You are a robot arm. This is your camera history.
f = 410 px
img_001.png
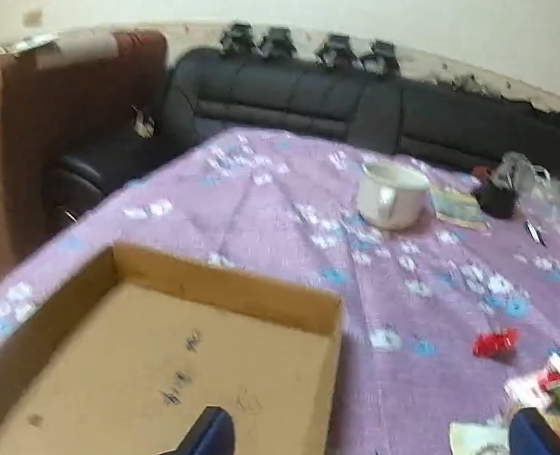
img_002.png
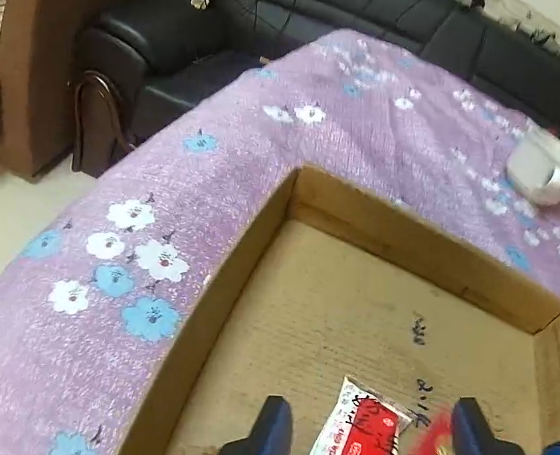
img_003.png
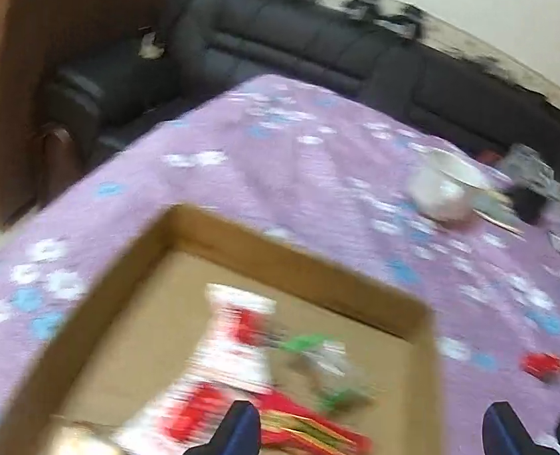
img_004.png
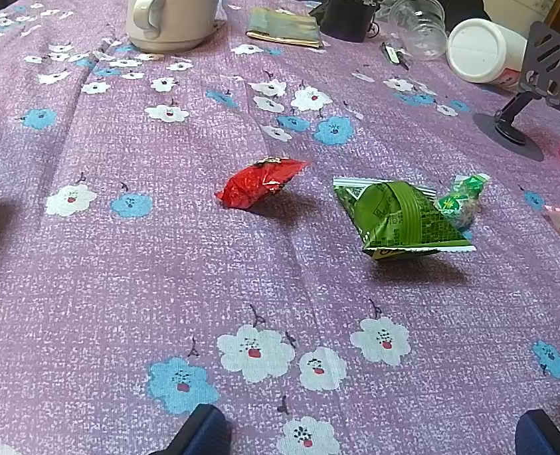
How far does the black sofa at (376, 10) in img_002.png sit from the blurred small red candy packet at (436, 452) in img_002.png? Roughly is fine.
144 centimetres
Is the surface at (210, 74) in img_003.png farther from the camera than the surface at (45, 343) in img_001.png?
yes
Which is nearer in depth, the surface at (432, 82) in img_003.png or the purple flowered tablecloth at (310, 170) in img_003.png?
the purple flowered tablecloth at (310, 170) in img_003.png
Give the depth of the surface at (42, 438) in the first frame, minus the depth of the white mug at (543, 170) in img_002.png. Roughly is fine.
-17 centimetres
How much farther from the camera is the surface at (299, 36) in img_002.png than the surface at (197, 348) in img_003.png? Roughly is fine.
111 centimetres
